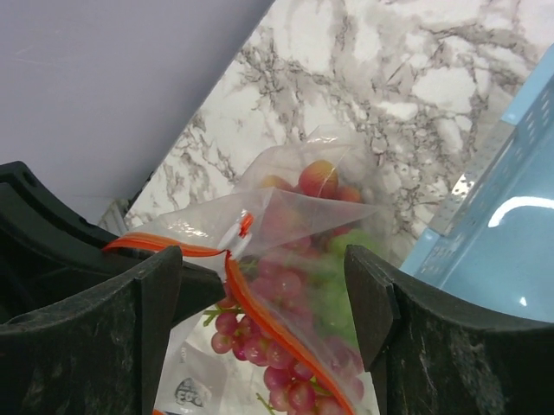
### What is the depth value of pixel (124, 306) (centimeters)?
9.1cm.

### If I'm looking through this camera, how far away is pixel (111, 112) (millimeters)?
483mm.

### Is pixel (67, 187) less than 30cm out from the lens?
No.

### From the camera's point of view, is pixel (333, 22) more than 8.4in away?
Yes.

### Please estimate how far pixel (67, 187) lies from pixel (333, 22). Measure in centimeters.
46.2cm.

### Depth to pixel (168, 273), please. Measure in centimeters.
12.9cm.

